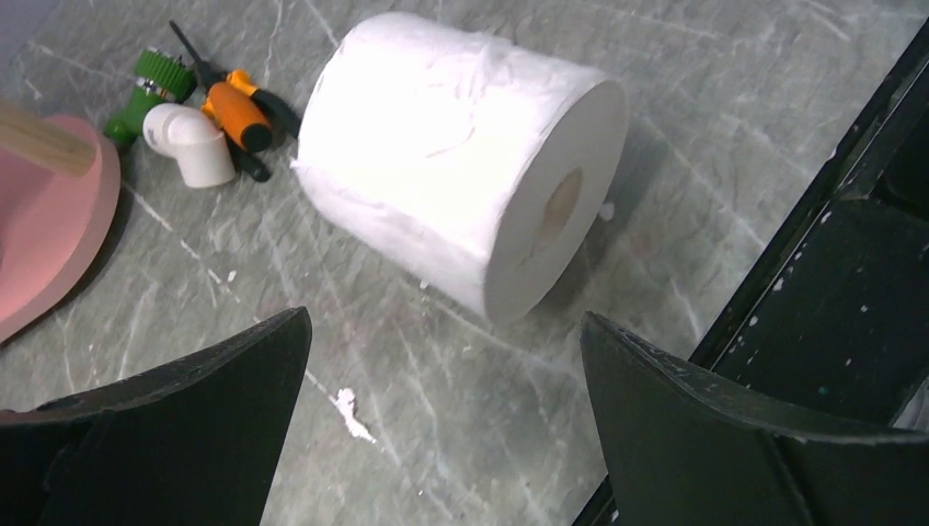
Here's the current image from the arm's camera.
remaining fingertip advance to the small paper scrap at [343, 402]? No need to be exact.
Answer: 3 cm.
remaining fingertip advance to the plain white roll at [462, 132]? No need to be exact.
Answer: 5 cm.
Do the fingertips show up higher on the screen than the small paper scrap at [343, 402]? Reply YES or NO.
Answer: YES.
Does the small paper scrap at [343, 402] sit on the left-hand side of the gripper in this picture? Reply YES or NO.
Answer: YES
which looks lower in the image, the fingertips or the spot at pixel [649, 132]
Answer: The fingertips.
